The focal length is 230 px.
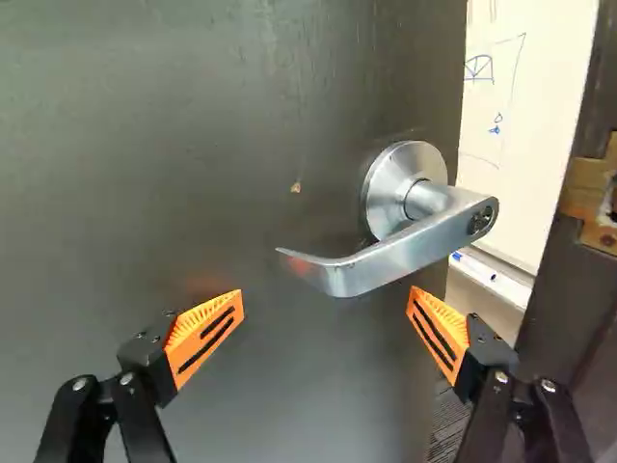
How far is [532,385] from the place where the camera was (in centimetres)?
10.3

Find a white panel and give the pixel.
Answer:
(520, 126)

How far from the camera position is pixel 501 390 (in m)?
0.10

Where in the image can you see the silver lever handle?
[386, 266]

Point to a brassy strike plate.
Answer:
(590, 208)

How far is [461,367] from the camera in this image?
116 millimetres

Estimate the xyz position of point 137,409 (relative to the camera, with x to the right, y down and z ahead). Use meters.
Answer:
(-0.067, 0.063, 0.085)

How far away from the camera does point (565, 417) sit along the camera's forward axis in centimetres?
8.4

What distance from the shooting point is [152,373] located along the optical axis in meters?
0.10

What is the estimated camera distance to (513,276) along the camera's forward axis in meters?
0.53

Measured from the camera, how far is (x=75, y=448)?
0.07m

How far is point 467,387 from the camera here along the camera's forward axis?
112 millimetres
